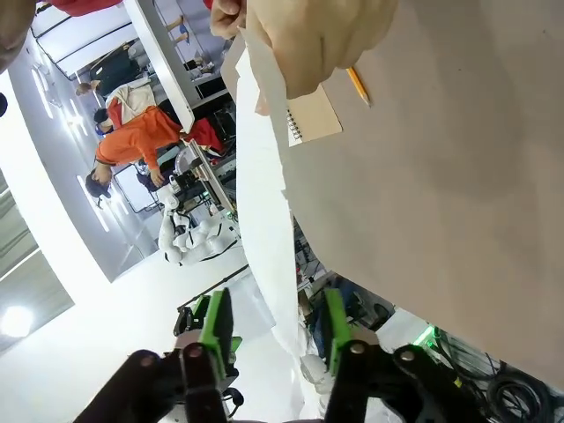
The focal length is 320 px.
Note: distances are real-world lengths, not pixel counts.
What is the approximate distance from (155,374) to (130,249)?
533.8 cm

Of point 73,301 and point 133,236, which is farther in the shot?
point 133,236

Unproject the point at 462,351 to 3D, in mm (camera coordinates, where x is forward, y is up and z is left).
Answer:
(703, -347, -473)

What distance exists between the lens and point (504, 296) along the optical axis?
0.293m

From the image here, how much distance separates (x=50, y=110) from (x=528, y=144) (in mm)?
5297

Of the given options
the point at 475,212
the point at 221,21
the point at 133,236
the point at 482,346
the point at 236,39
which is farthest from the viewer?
the point at 133,236

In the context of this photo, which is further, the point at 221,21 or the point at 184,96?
the point at 184,96

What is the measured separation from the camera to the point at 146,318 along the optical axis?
3370 millimetres

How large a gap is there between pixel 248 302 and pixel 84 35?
196.19 inches

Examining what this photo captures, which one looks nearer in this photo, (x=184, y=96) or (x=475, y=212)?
(x=475, y=212)

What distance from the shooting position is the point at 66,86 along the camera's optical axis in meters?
4.423

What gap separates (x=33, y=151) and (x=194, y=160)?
252.6cm

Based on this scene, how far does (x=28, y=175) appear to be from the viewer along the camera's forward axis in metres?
3.043

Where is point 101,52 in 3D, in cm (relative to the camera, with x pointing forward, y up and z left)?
(424.8, 280.6, 304.0)

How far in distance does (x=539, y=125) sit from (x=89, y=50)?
5.944 metres

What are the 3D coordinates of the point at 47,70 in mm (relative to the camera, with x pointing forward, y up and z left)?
(3810, 2439, 3867)

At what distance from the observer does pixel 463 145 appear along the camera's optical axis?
257 mm

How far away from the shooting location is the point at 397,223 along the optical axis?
43.1cm

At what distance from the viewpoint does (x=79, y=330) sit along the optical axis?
325.2 cm

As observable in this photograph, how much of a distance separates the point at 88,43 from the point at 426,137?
5.830 meters

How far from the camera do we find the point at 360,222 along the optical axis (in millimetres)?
537

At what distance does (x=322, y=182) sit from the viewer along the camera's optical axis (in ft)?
1.929

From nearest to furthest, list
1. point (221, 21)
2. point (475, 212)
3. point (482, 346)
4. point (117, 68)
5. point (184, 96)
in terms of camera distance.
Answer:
point (475, 212) → point (482, 346) → point (221, 21) → point (184, 96) → point (117, 68)
